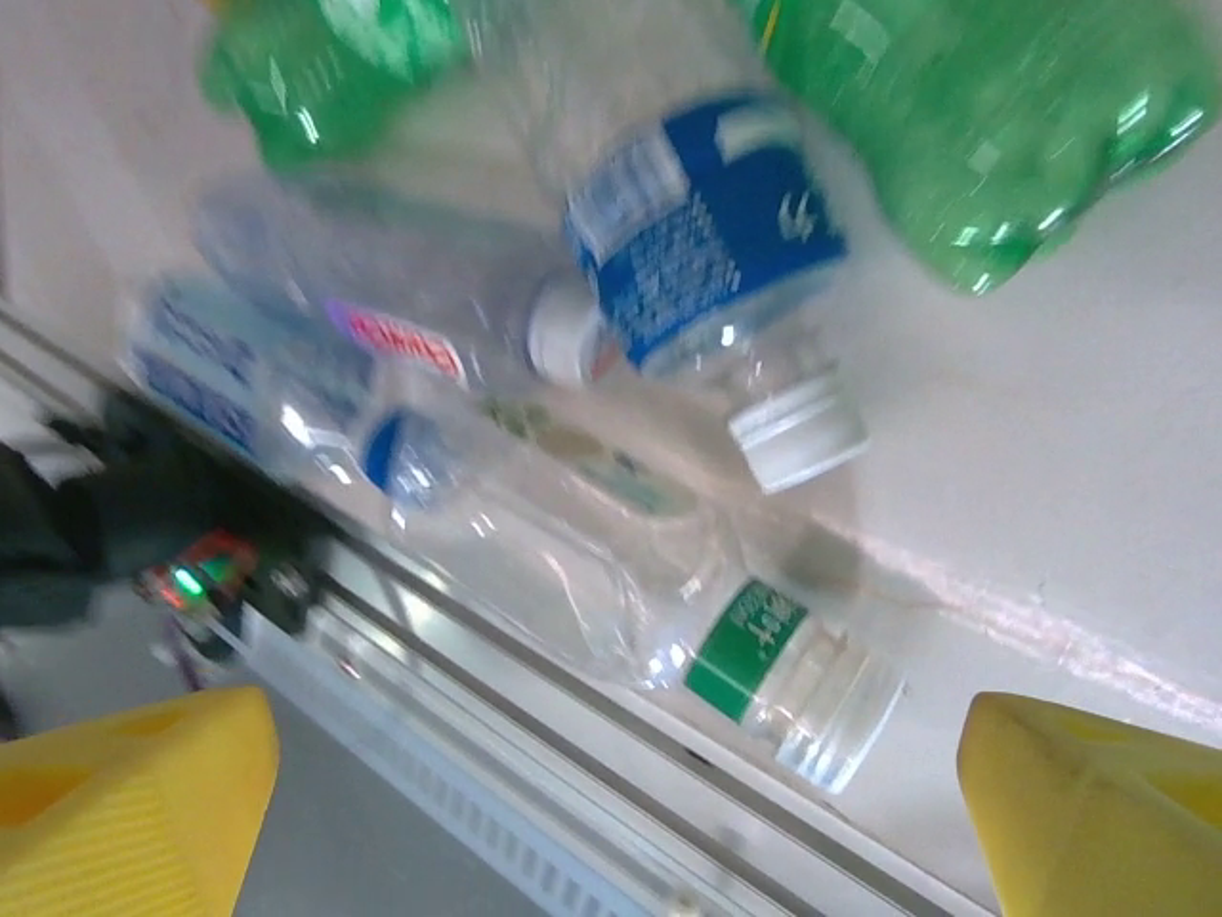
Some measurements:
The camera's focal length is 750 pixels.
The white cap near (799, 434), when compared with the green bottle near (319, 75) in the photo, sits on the right.
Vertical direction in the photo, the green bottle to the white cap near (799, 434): down.
